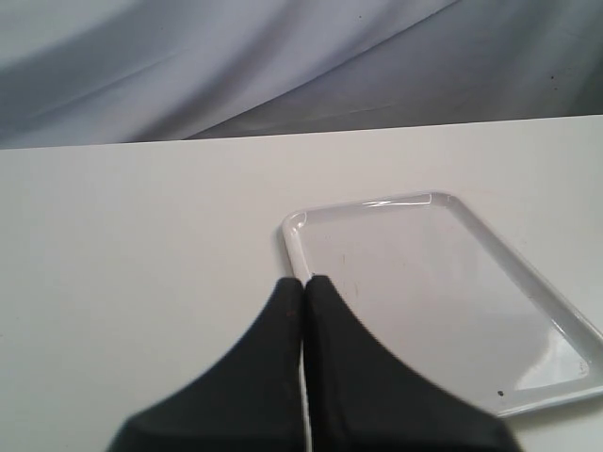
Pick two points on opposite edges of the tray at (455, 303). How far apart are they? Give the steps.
True size ≈ 26.3 cm
Edge pixels: (337, 205), (579, 398)
Size in the image = √((579 - 337)² + (398 - 205)²) = 310 px
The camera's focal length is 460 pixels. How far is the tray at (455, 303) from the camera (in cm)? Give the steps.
Depth = focal length · true size / size in the image = 460 · 26.3 / 310 = 39.0 cm
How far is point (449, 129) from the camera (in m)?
0.67
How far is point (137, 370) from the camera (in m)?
0.33
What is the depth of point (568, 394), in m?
0.30
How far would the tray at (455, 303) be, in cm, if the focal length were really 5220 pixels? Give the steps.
Depth = focal length · true size / size in the image = 5220 · 26.3 / 310 = 442.9 cm
